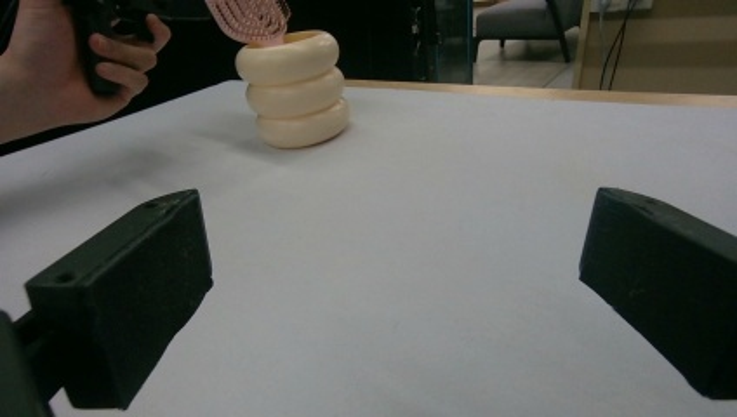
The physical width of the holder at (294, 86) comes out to 3.8 inches.
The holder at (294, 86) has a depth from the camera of 14.0 inches.
